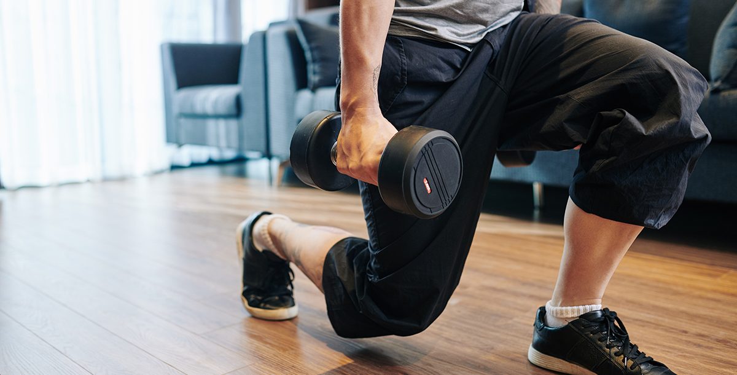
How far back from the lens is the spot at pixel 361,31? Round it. 183 centimetres from the camera.
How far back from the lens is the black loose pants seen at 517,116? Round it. 203 centimetres from the camera.
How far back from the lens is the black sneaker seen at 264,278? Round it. 237 centimetres from the camera.
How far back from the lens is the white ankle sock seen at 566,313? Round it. 203 centimetres from the camera.
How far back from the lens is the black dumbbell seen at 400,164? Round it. 169 centimetres from the camera.
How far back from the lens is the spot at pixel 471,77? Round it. 201 centimetres from the camera.
